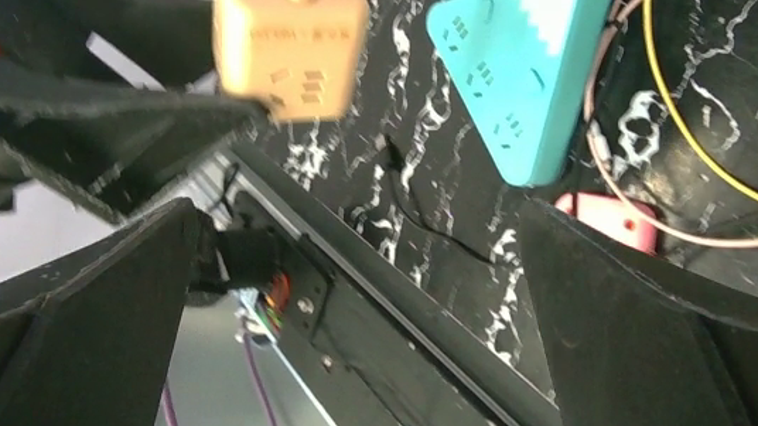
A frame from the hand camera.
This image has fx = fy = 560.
- I'm trying to figure out the layout here. Is the cube seen at (290, 31) on the left or the right of the teal strip in the photo?
- left
- to bring the cube seen at (290, 31) to the teal strip, closer to camera or farther from camera?
- farther
